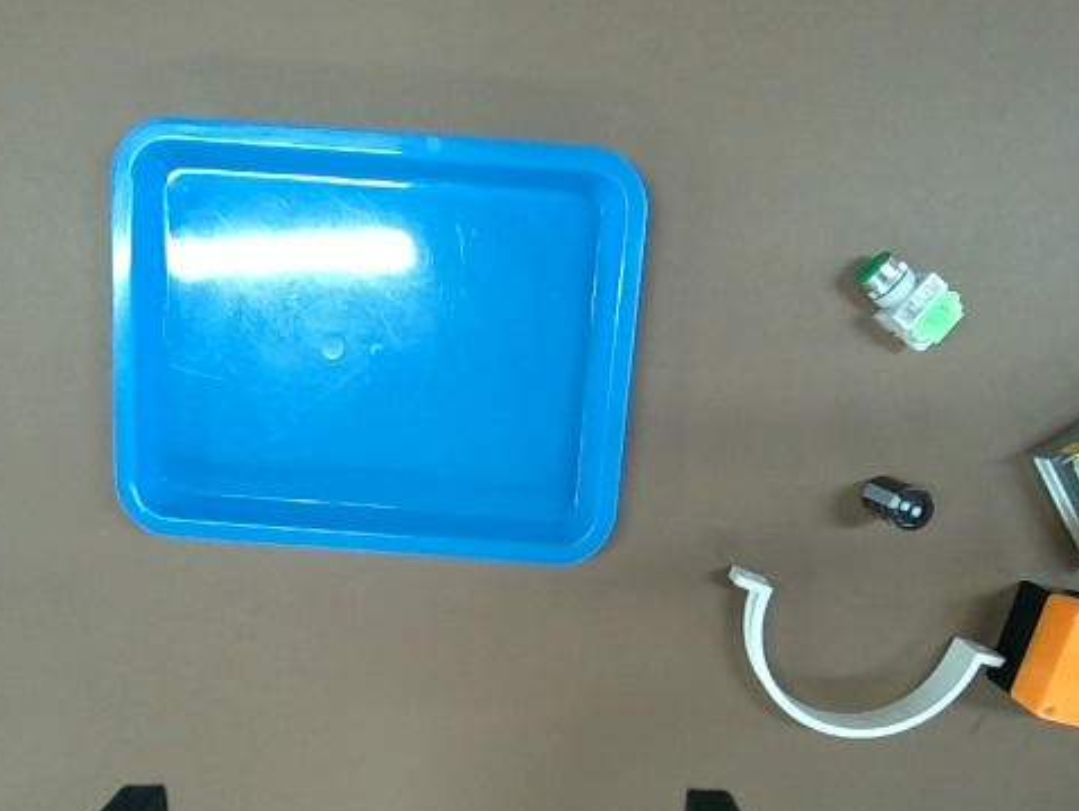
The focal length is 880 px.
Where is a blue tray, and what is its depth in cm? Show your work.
Pixel: (375, 328)
Edge pixels: (114, 324), (630, 358)
Size in the image = sqrt((630 - 114)**2 + (358 - 324)**2) = 517 px
True size ~ 33.0 cm
Depth = focal length * true size / size in the image = 880 * 33.0 / 517 = 56.2 cm
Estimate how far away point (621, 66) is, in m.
0.546
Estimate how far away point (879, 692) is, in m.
0.632
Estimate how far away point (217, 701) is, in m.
0.642
